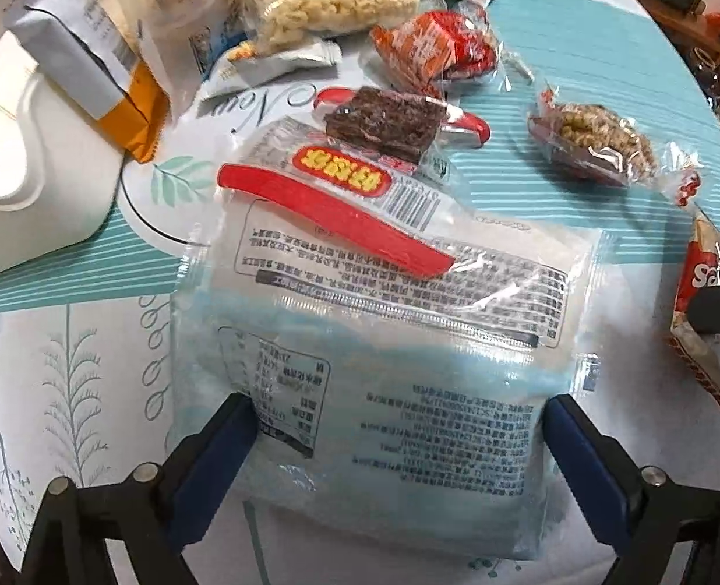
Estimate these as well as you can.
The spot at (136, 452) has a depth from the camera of 4.7 in.
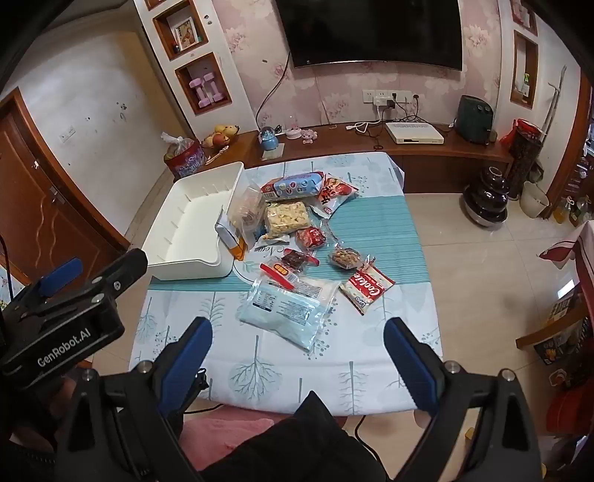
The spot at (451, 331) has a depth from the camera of 33.8 in.
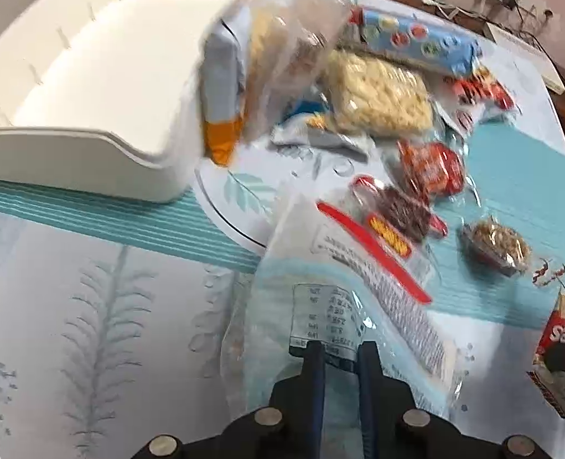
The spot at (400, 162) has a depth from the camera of 10.0 in.
